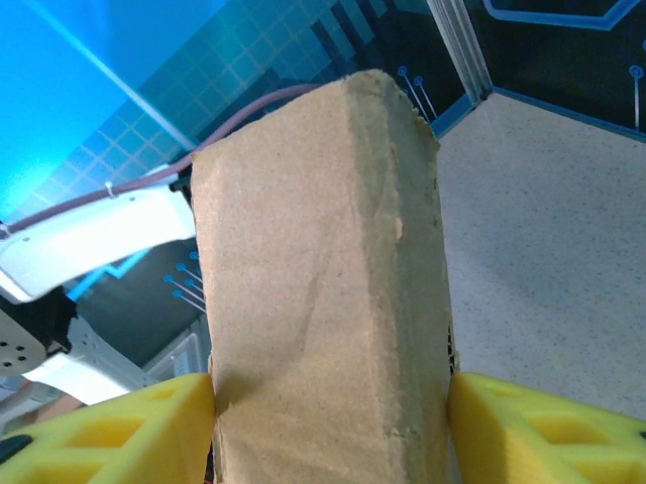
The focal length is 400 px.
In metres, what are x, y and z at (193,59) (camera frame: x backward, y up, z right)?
(-0.608, 0.289, -0.203)

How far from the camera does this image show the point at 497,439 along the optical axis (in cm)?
6.8

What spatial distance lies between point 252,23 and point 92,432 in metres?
0.664

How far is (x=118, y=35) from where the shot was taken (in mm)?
558

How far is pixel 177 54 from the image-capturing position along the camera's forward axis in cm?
59.7

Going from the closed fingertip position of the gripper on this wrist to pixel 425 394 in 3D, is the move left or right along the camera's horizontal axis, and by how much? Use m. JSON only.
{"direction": "right", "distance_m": 0.019}

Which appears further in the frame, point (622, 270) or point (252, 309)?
point (622, 270)

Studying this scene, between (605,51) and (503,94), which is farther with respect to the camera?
(503,94)

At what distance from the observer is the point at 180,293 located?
2.710 ft

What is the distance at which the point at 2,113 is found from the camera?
557 mm

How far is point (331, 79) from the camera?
27.55 inches

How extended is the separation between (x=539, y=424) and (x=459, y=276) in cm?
52.2

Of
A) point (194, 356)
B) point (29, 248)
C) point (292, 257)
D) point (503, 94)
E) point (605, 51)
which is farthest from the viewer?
point (194, 356)

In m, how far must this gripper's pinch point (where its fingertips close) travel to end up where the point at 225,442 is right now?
0.029

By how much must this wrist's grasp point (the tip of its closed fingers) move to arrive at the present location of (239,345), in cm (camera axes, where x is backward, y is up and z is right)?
(0.0, 1.1, -2.1)

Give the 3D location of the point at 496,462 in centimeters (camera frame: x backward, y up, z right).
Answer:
(-6.8, -3.8, 3.0)

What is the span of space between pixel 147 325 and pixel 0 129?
0.445 metres

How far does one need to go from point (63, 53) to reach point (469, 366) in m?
0.690

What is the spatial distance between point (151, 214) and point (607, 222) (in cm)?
52.7

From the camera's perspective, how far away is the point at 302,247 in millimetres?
83

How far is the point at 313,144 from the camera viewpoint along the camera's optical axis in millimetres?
82

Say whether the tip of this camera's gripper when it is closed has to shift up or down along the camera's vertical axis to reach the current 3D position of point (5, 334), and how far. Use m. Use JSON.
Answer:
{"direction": "down", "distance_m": 0.044}

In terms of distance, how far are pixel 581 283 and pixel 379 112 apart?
0.497 m

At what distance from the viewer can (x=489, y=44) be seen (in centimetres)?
70.3

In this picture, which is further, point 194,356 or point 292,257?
point 194,356

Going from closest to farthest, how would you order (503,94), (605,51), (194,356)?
(605,51), (503,94), (194,356)

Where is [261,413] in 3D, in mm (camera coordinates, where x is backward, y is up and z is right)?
(-90, -38, -14)
